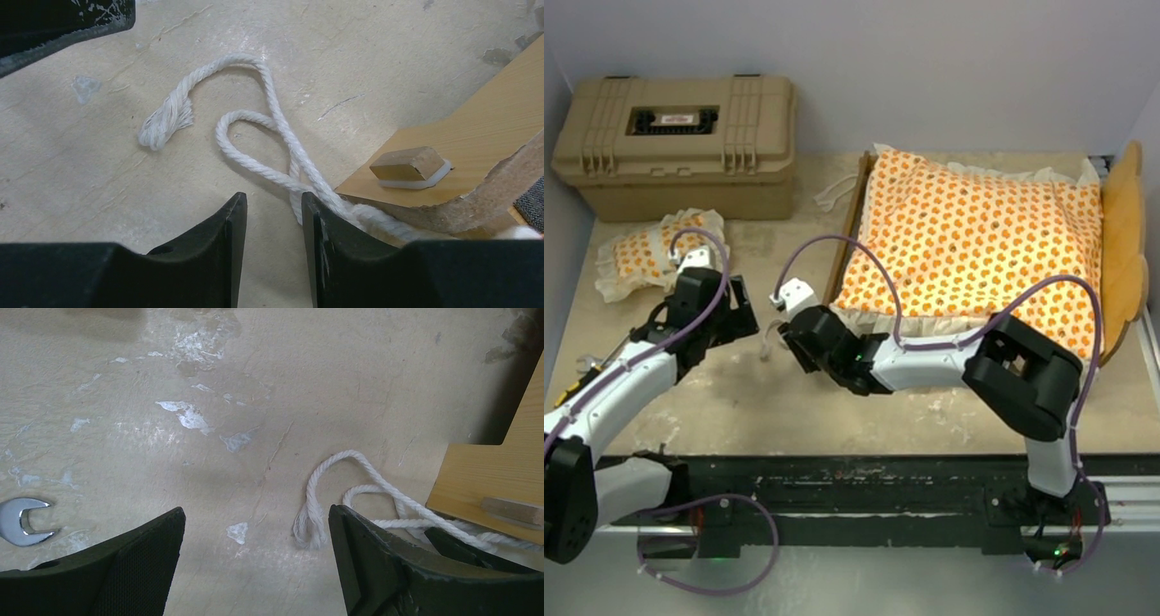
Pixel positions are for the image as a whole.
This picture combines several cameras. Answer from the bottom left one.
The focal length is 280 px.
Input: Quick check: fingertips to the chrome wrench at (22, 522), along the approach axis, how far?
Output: It's 0.4 in.
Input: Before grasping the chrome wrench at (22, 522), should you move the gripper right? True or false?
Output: False.
